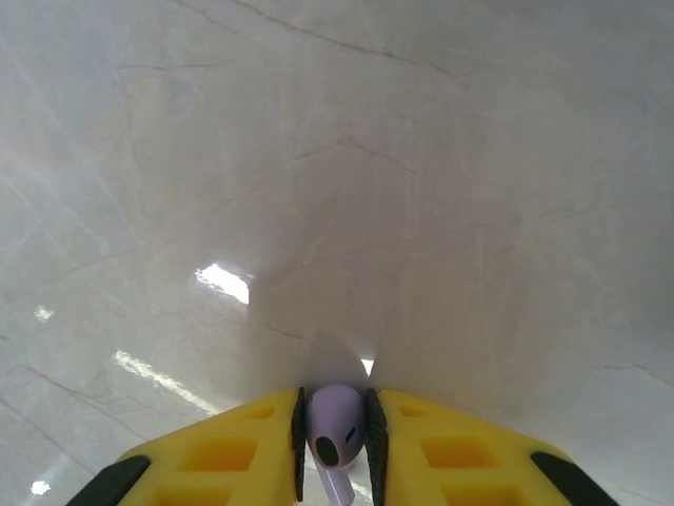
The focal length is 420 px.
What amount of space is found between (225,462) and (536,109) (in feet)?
0.254

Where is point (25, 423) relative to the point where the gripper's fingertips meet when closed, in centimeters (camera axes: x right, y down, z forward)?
(-8.3, 1.0, 1.6)

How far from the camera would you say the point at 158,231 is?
0.082 metres

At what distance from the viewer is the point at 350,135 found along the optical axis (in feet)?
0.232

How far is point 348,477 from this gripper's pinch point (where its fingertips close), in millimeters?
18

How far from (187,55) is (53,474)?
0.119m

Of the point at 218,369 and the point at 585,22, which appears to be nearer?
the point at 585,22

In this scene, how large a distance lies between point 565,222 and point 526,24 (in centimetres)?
3.2

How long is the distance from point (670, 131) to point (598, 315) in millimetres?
33

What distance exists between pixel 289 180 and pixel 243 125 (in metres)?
0.012

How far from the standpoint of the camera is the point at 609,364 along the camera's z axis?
79mm

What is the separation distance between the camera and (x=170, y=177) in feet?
0.255

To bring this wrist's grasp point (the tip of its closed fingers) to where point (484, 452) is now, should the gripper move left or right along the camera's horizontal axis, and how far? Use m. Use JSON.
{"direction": "right", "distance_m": 0.023}

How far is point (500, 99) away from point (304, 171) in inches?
1.35

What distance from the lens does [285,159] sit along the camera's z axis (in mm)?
74

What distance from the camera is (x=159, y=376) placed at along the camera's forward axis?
0.096 metres

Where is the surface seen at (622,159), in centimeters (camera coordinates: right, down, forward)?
(4.7, -1.5, 6.6)

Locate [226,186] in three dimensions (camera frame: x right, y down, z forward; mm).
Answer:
(-20, -13, 77)

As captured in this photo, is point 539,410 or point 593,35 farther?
point 539,410

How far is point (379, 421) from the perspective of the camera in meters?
0.076

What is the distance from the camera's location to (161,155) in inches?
3.01

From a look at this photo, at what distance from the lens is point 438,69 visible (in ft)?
0.213

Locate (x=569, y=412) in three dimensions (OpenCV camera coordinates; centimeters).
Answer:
(4.9, 3.3, 8.5)

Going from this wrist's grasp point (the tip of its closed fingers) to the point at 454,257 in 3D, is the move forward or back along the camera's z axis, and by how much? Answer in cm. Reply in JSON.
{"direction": "back", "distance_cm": 1.7}

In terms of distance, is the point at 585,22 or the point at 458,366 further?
the point at 458,366
